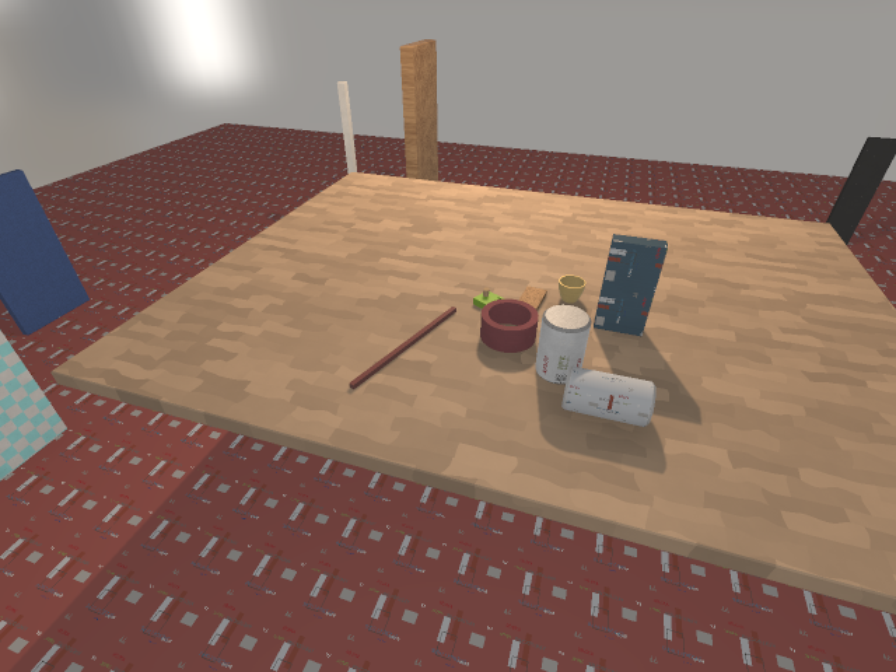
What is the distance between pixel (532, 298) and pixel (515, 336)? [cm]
17 centimeters
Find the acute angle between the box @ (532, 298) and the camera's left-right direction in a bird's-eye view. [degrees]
65°
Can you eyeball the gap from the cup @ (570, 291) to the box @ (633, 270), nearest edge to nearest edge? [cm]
5 centimeters
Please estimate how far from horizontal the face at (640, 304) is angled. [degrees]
90°
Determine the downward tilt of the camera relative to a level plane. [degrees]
36°
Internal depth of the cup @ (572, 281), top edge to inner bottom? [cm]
4 centimeters
